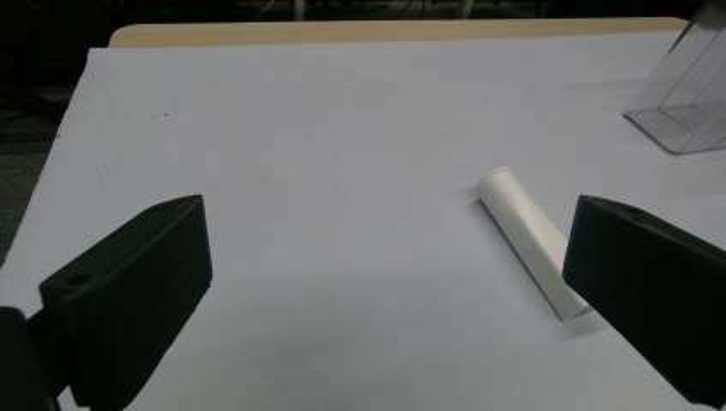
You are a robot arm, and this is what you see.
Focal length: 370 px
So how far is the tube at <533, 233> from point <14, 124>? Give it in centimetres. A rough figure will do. 159
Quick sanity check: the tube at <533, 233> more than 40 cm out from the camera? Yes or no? No.
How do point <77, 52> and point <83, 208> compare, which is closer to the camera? point <83, 208>
